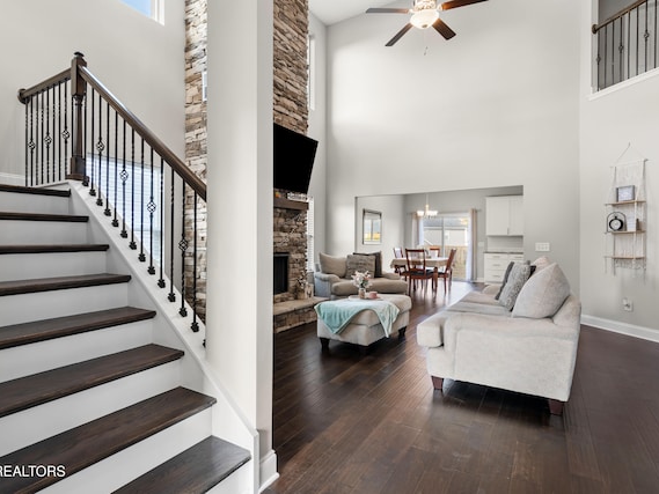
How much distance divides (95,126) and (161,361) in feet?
12.5

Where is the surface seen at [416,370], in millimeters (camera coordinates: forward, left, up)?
(3342, -799, -1141)

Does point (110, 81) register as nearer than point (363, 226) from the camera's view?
Yes

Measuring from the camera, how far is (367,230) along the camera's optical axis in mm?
9175

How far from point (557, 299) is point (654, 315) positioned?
2802 mm

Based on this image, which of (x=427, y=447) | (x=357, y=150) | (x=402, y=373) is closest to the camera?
(x=427, y=447)

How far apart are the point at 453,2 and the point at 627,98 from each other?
8.22ft

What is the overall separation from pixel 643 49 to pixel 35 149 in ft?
26.3

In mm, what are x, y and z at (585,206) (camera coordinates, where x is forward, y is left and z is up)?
(5108, -3608, 571)

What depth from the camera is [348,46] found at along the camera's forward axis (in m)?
7.71

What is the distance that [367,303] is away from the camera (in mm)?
4018

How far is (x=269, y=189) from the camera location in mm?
1815

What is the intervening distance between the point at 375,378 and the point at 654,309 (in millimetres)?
3715

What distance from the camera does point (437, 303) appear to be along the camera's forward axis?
6.81 m

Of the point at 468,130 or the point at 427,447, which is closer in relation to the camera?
the point at 427,447

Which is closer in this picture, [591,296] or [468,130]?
[591,296]

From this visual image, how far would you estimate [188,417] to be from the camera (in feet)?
5.51

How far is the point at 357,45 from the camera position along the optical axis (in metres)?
7.58

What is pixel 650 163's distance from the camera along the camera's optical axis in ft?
14.3

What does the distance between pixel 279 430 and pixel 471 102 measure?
6051 millimetres

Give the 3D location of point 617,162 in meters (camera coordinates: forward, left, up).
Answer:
(4.70, -3.74, 1.10)

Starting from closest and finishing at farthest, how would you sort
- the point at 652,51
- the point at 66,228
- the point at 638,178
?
the point at 66,228 → the point at 638,178 → the point at 652,51

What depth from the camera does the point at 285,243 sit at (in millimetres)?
5484
